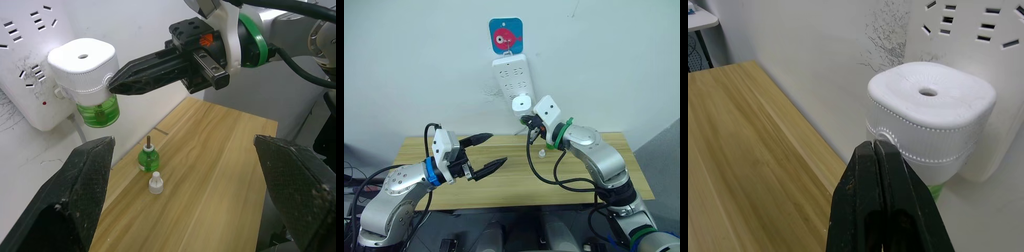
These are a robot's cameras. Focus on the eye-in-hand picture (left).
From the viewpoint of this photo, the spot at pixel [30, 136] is 254 mm away.
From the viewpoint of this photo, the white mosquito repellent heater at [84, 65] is 179 mm away.
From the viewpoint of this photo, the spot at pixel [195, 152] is 482 mm away.
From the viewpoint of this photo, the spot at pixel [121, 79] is 183 mm away.
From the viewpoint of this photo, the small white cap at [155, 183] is 376 mm away.
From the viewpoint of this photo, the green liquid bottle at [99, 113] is 214 mm away.
